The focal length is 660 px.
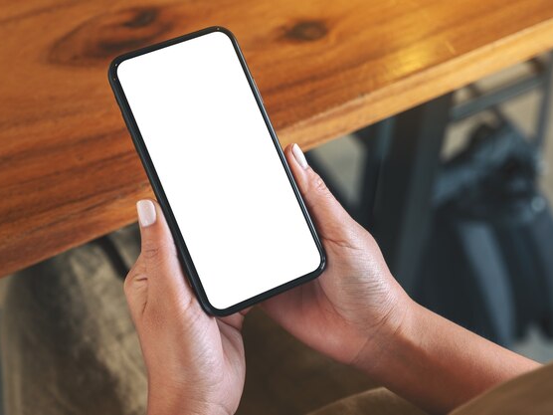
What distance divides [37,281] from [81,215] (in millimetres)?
206

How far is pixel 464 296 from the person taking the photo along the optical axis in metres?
1.08

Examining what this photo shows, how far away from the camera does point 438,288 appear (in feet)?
3.67

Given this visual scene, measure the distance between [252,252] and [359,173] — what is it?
1.05m

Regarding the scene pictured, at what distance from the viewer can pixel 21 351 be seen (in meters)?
0.57

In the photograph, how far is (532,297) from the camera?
44.2 inches

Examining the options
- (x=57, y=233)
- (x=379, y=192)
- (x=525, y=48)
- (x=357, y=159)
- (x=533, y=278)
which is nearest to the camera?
(x=57, y=233)

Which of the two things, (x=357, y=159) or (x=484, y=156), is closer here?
(x=484, y=156)

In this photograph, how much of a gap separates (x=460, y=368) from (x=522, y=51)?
0.84 ft

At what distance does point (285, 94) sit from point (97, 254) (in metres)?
0.26

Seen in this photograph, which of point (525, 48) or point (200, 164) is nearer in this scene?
point (200, 164)

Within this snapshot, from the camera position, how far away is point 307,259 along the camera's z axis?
0.47m

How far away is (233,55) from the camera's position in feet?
1.49

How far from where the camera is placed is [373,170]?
0.95m

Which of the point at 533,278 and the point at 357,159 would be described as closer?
the point at 533,278

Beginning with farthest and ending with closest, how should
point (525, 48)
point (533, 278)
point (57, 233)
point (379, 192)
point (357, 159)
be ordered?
point (357, 159), point (533, 278), point (379, 192), point (525, 48), point (57, 233)

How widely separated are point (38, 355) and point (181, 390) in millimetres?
178

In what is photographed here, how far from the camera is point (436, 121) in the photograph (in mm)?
736

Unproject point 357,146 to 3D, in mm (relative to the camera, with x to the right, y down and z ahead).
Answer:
(186, -139, 1520)

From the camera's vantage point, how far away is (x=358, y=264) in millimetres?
474

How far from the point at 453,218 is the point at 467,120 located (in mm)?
593

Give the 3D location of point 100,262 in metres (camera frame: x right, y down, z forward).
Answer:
(-0.16, 0.05, 0.62)

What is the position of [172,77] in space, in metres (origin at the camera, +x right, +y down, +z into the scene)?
(-0.07, -0.09, 0.44)
